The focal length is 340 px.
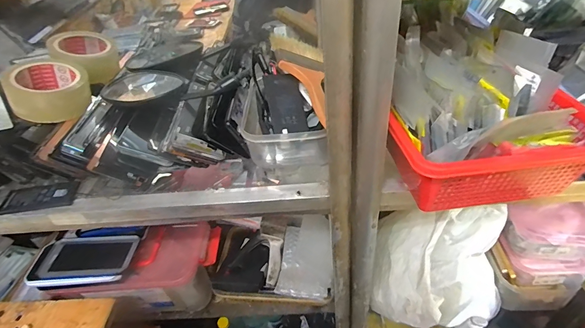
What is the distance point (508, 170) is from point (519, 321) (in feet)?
3.04

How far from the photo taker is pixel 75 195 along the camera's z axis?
47.1 centimetres

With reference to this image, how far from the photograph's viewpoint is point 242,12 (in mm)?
1168

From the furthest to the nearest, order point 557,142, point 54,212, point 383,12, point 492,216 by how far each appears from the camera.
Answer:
1. point 492,216
2. point 54,212
3. point 557,142
4. point 383,12

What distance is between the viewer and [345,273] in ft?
1.79

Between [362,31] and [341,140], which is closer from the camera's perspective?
[362,31]

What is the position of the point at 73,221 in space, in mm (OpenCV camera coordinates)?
(-295, 78, 457)

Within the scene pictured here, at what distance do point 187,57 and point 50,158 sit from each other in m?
0.27

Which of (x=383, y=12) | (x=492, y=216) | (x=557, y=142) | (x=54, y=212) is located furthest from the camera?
(x=492, y=216)

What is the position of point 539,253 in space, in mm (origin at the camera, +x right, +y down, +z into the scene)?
(452, 165, 620)

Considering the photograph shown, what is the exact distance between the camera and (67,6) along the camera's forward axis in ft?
4.11

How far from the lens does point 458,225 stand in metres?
0.58

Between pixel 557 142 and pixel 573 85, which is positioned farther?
pixel 573 85

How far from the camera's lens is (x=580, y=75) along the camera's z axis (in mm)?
452

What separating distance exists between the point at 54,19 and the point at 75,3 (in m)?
0.14

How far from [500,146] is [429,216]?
248 millimetres

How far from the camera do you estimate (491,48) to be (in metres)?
0.41

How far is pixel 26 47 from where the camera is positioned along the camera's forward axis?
0.71 m

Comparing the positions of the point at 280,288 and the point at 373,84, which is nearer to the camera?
the point at 373,84

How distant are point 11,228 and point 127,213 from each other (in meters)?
0.17

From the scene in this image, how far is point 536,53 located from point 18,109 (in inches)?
26.95

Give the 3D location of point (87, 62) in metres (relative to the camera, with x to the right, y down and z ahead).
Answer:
(-0.365, -0.181, 0.604)

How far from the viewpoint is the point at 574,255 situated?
24.26 inches
